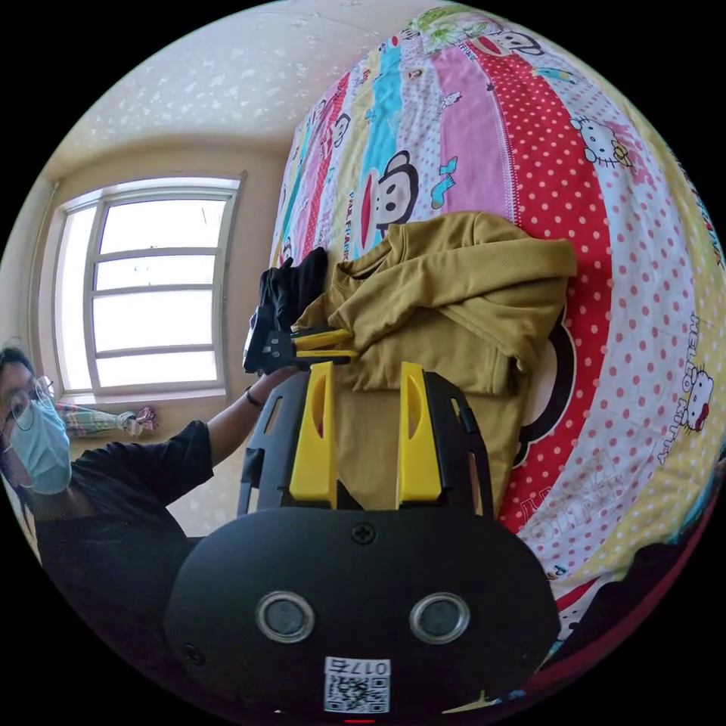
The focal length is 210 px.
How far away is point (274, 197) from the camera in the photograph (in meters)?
1.28

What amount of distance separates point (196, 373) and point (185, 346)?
260 millimetres

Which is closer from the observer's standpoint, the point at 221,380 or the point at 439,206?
the point at 439,206

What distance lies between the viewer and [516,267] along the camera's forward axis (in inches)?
5.88

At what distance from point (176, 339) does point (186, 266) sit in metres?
0.63

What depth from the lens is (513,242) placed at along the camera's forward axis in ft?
0.48

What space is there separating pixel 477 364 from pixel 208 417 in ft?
6.88

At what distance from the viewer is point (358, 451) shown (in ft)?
1.32

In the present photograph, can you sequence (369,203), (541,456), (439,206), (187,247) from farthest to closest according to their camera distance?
(187,247), (369,203), (439,206), (541,456)

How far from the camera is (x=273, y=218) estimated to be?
4.397 feet

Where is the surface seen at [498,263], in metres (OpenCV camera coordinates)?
(0.135, -0.103, 0.164)

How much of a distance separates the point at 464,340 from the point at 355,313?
205 millimetres

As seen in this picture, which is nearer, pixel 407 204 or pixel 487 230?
pixel 487 230

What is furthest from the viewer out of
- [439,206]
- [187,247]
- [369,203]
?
[187,247]

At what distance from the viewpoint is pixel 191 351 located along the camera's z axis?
1518 millimetres

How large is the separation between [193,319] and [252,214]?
998mm

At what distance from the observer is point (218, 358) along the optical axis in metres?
1.58

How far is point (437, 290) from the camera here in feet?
0.77

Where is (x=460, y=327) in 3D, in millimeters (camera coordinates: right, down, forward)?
(120, -49, 231)

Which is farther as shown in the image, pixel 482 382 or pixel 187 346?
pixel 187 346

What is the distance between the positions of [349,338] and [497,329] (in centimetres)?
26.9

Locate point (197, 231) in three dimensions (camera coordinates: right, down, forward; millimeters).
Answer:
(-1381, -1178, 1252)

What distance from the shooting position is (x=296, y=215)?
735 millimetres
